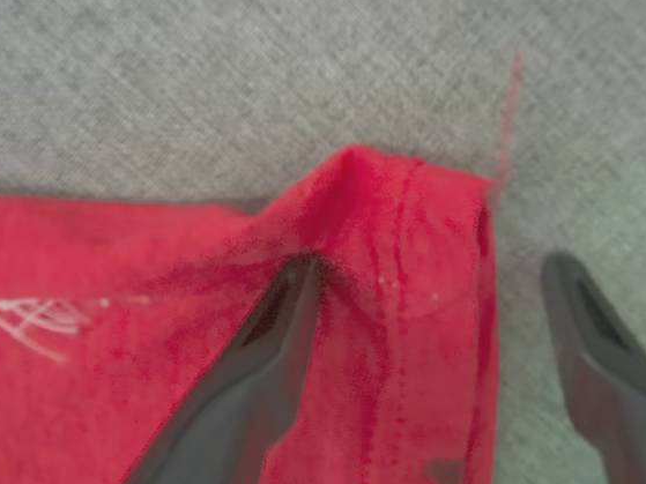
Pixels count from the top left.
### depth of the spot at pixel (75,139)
9.4 cm

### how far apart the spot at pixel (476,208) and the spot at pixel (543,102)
2.0 cm

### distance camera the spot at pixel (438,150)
8.9 cm

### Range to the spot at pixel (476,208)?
8.6 cm

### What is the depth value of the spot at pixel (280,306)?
8.9 cm

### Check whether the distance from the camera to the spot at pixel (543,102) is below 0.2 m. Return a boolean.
true

